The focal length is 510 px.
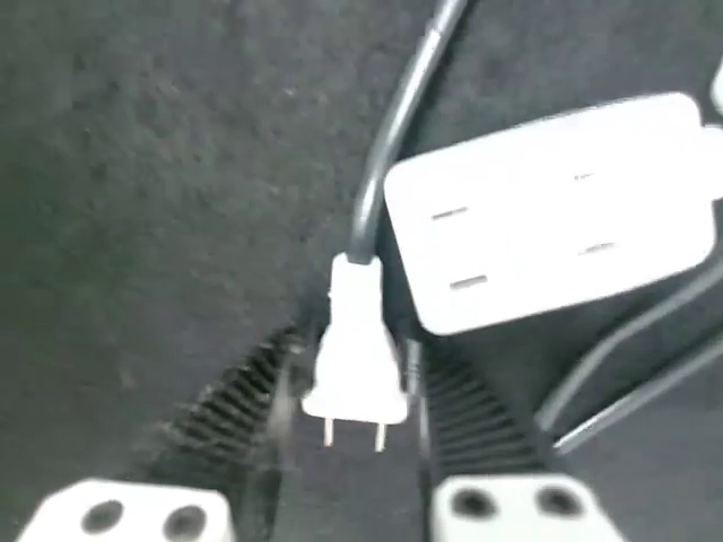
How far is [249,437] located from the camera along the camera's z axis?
0.090m

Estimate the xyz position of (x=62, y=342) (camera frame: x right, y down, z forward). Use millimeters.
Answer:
(-68, 16, 112)

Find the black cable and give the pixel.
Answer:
[389, 136]

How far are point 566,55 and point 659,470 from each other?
107 millimetres

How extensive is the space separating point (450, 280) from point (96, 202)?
0.221 feet

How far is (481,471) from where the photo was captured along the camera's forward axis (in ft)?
0.272

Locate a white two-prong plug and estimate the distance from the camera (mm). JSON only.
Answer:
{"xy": [351, 328], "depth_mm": 104}

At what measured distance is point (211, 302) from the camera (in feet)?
0.351

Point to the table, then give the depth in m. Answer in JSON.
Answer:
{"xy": [137, 136], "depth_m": 0.090}

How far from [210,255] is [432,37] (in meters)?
0.057

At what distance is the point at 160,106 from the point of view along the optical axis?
0.087 m

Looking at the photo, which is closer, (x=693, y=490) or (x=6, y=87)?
(x=6, y=87)

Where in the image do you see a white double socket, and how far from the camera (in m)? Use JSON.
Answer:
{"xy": [552, 213], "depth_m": 0.084}

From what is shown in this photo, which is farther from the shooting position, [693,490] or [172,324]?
[693,490]

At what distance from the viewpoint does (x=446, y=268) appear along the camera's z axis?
0.291 feet

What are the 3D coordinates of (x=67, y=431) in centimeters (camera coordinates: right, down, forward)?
(-7.6, 4.0, 12.6)

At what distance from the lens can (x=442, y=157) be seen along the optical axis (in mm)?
82

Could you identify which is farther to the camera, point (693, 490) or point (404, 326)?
point (693, 490)

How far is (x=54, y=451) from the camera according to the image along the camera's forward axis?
0.425 feet

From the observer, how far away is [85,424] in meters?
0.125

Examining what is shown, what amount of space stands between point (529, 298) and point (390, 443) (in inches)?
2.46
